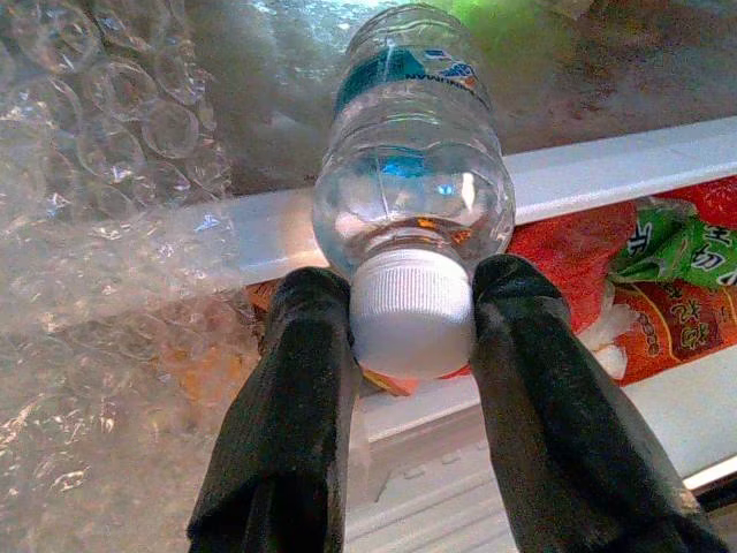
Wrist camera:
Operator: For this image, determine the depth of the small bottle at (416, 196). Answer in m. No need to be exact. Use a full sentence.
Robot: The small bottle at (416, 196) sits 0.11 m from the camera.
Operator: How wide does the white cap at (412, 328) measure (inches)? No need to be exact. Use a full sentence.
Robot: In reality, the white cap at (412, 328) is 1 in wide.
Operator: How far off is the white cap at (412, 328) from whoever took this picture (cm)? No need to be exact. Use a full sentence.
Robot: From the lens, the white cap at (412, 328) is about 9 cm away.
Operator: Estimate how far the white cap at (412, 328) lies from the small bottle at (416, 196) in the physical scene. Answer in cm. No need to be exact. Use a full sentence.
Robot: In the real scene, the small bottle at (416, 196) and the white cap at (412, 328) are separated by 4 cm, point to point.
